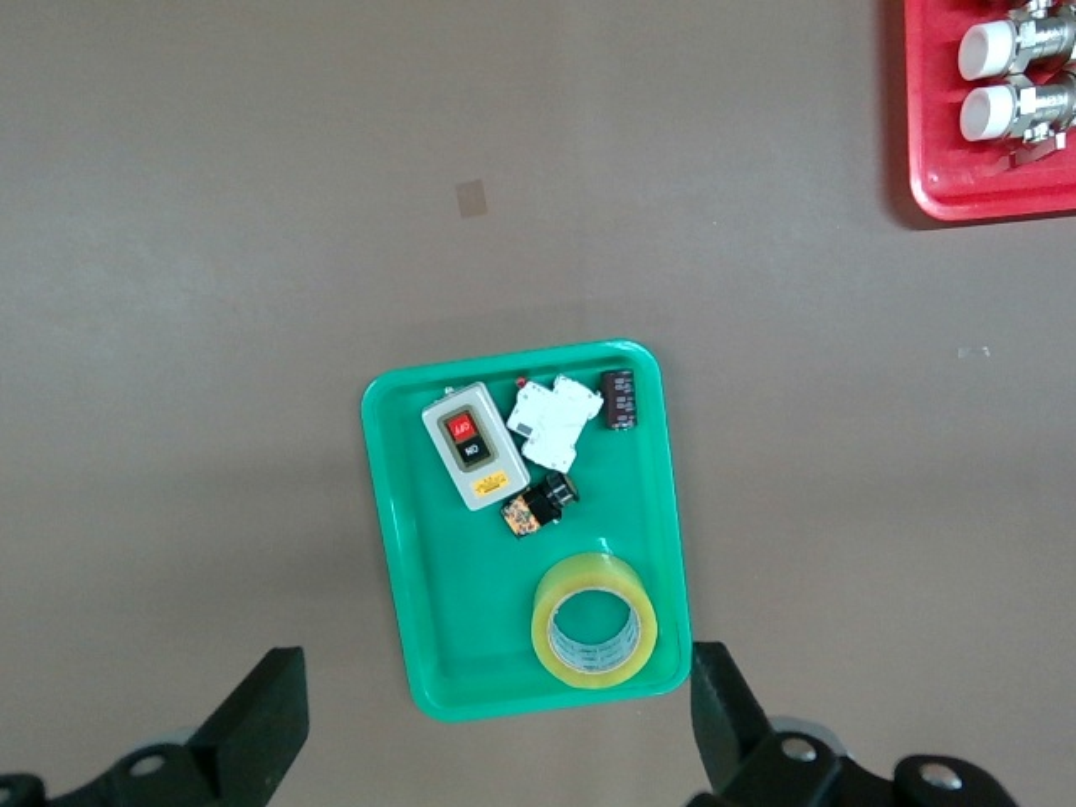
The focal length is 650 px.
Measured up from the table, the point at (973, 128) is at 2.7 centimetres.
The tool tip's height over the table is 43.4 centimetres.
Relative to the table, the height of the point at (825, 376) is 0.0 centimetres.
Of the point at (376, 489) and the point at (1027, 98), the point at (376, 489) is lower.
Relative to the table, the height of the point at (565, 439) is 3.4 centimetres.
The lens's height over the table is 58.8 centimetres.
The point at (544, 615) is 5.1 centimetres above the table.
